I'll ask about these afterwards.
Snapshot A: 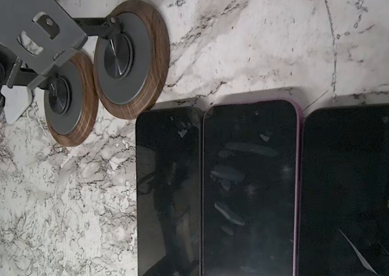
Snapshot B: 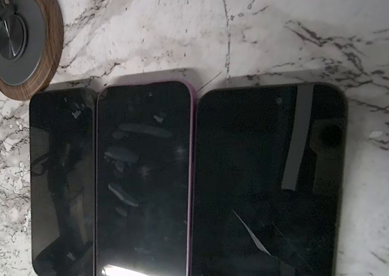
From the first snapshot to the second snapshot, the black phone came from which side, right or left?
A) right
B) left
A
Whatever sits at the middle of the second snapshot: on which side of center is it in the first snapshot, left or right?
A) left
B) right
B
